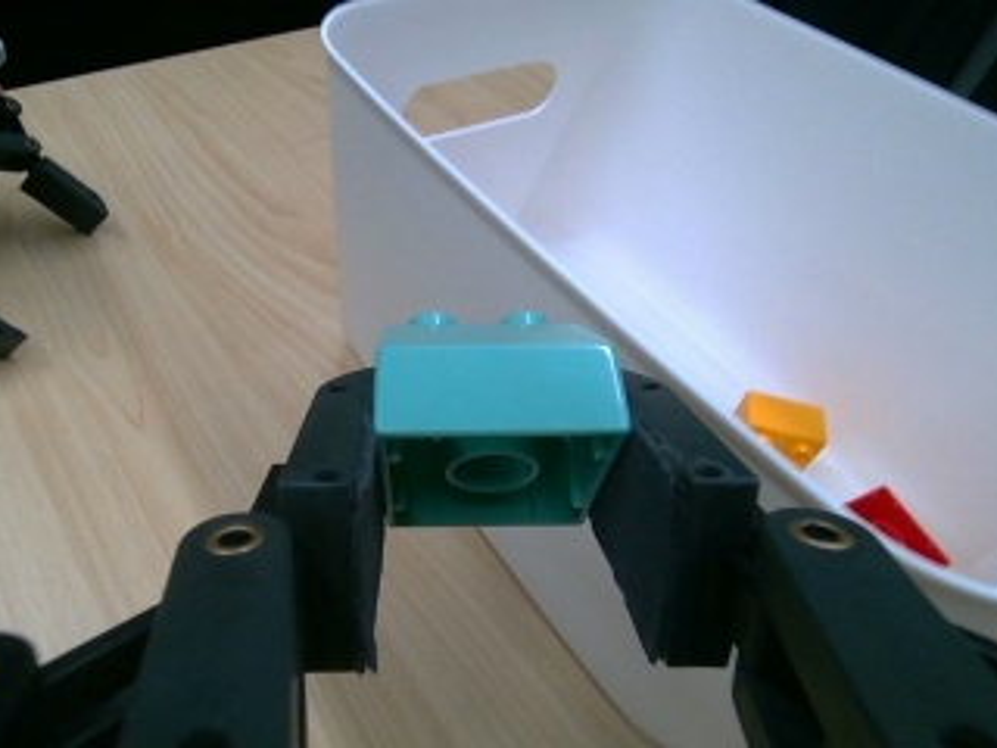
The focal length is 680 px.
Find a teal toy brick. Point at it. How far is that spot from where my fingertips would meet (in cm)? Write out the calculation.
Where the fingertips would meet: at (485, 413), depth ≈ 11.2 cm
Teal toy brick: at (500, 397), depth ≈ 8.6 cm
Ahead = object depth - fingertip depth = 8.6 - 11.2 = -2.6 cm
Right of the fingertips ≈ 0.0 cm
Down from the fingertips ≈ -0.4 cm
Total distance = √(ahead² + right² + down²) = √((-2.6)² + 0.0² + (-0.4)²) = 2.6 cm
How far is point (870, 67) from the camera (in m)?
0.243
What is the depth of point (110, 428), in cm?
28.7
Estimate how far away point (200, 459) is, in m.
0.281
